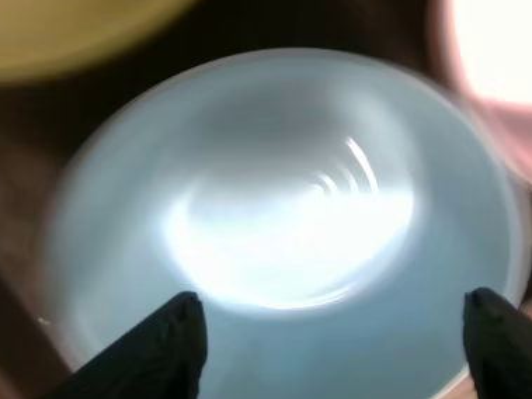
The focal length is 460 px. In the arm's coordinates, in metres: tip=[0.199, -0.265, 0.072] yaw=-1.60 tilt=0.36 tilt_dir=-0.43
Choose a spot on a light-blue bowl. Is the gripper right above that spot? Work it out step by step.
Light-blue bowl: at (292, 188)
Where the gripper would land: (298, 226)
Gap right in the picture ~ -0.002 m
Gap up in the picture ~ 0.014 m
Picture right, in the arm's axes = (cos(yaw), sin(yaw)) = (cos(-1.60), sin(-1.60)) = (-0.029, -1.000)
Picture up, in the arm's axes = (-sin(yaw), cos(yaw)) = (1.000, -0.029)
Move = gap right * picture right + gap up * picture up = -0.002 * (-0.029, -1.000) + 0.014 * (1.000, -0.029) = (0.014, 0.002) m
Goal = tip + move = (0.199, -0.265) + (0.014, 0.002) = (0.213, -0.263) m
Distance to move = sqrt(0.014**2 + 0.002**2) = 0.014 m
Lined up (within 0.02 m)? 0.014 < 0.02, so yes
